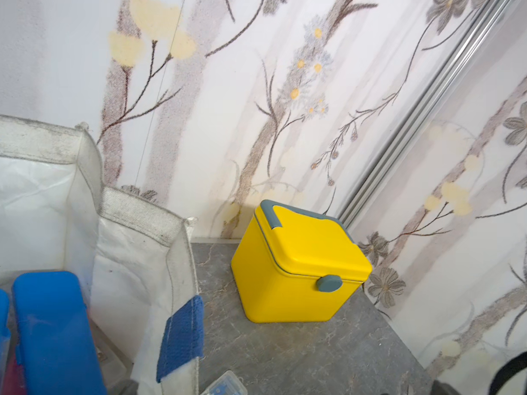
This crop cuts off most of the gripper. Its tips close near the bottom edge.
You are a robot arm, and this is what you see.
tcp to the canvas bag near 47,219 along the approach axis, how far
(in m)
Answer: 0.174 m
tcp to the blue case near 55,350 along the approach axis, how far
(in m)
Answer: 0.110 m
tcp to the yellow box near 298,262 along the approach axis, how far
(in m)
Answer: 0.297 m
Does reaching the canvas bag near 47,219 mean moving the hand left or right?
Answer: left
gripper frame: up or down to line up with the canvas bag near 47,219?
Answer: down
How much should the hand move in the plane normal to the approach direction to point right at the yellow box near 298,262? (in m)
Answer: 0.021 m to the right, then 0.143 m down
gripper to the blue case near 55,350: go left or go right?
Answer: left
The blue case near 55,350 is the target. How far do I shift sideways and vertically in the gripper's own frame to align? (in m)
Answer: 0.191 m to the left, then 0.104 m down
